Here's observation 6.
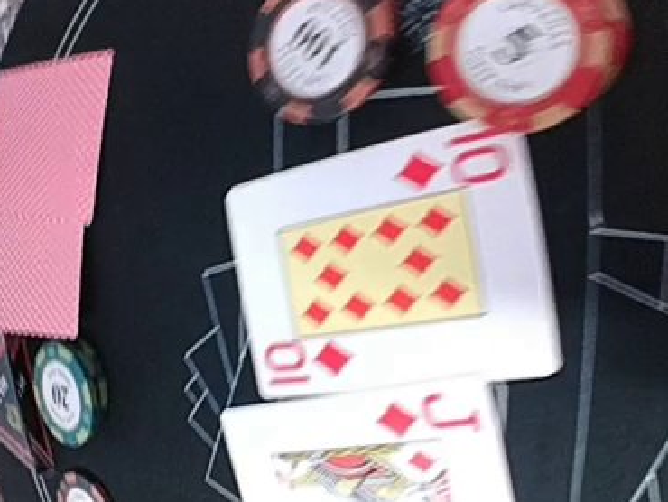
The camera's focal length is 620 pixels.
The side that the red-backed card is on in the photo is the left.
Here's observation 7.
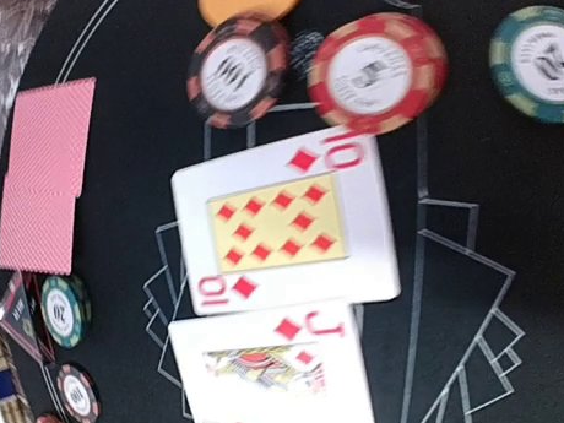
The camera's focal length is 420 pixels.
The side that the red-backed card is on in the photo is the left.
